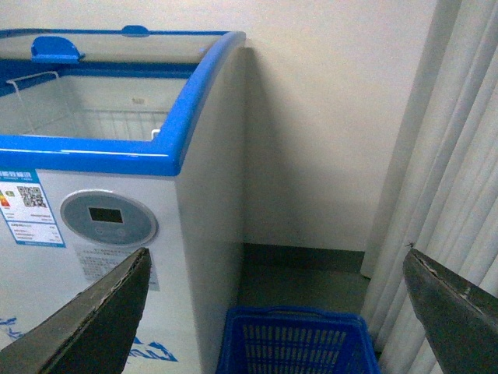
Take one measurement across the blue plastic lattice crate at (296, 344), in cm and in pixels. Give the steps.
Physical span ≈ 33.6 cm
Opposite edges: (223, 340), (369, 340)
Span in the image = 369 - 223 = 146 px
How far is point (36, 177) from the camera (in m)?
0.345
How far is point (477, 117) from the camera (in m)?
0.514
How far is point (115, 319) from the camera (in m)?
0.078
